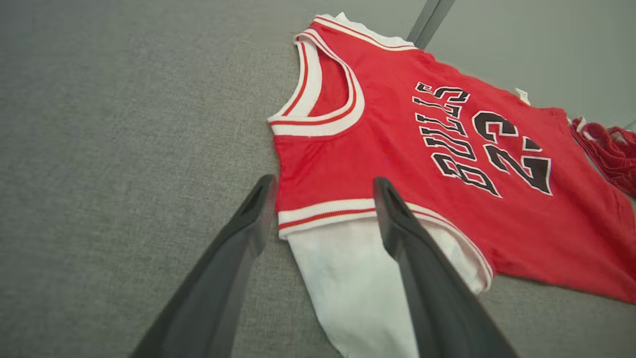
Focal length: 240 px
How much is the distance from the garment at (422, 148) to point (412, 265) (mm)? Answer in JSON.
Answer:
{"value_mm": 162}
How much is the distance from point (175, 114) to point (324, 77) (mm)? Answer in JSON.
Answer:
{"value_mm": 132}
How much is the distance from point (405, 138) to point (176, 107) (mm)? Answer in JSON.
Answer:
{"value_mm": 180}
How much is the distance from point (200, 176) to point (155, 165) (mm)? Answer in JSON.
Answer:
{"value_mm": 26}
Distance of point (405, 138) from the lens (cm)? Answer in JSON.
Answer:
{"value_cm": 21.3}
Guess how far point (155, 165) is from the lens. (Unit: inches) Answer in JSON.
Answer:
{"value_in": 5.6}
